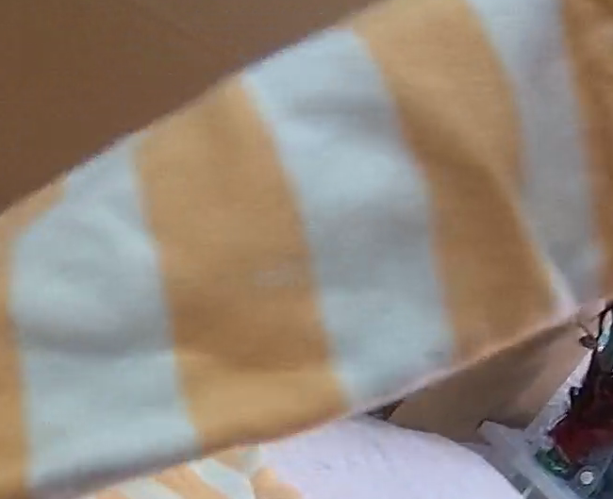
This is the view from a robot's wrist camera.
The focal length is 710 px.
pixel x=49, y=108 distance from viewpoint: 0.279 m.
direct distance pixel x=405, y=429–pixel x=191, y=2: 0.357 m.
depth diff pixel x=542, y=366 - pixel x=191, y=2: 0.404 m.
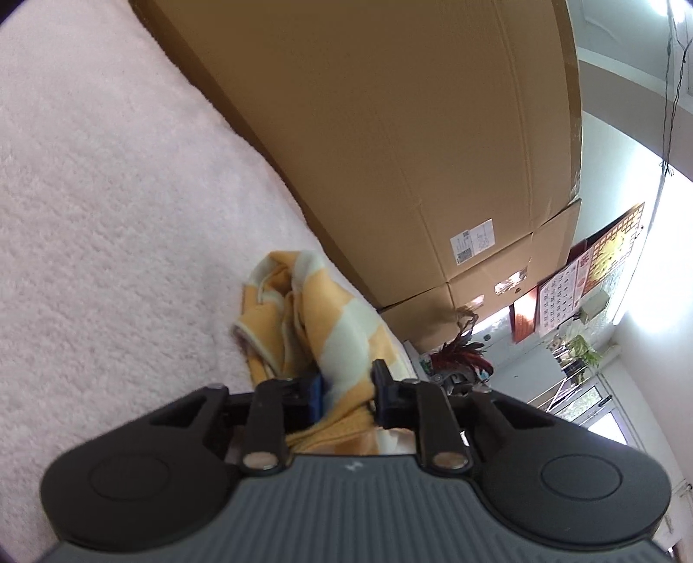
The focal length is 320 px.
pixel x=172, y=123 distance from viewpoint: 0.188 m.
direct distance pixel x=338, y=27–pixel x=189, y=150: 0.217 m.
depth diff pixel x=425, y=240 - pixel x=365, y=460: 0.475 m.
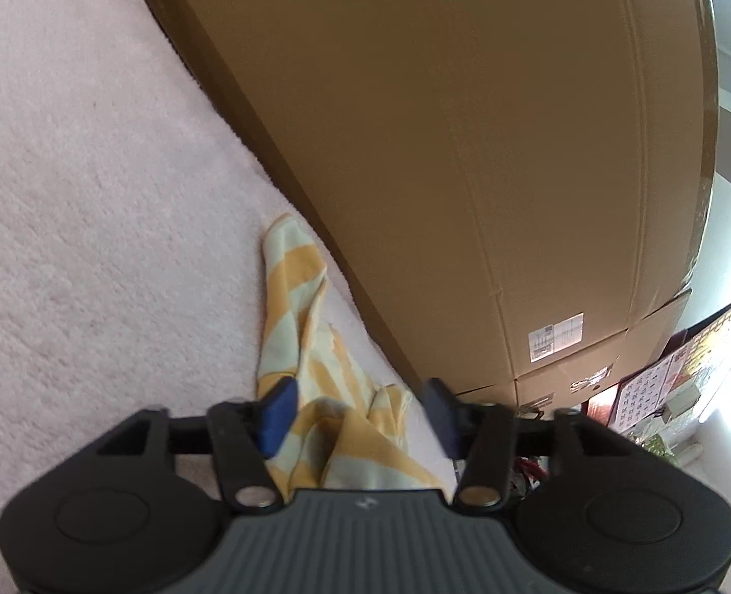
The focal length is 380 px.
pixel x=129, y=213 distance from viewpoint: 0.139 m.
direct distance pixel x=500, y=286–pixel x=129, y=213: 0.385 m.
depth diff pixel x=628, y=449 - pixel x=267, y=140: -0.230 m.
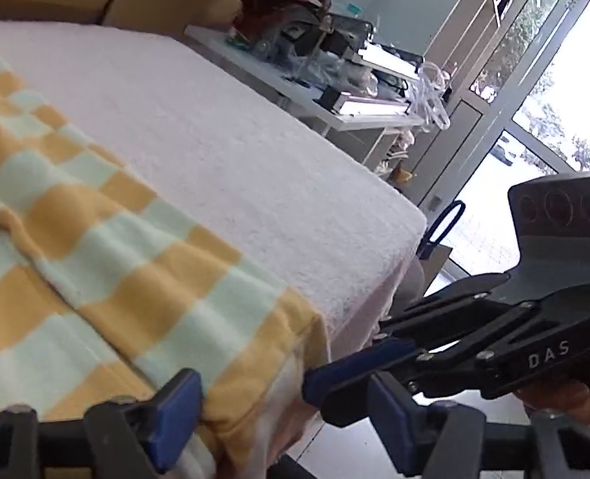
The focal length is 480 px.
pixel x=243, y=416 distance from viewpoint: 0.164 m.
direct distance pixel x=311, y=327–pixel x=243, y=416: 0.067 m.
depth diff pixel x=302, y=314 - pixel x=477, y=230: -2.163 m.
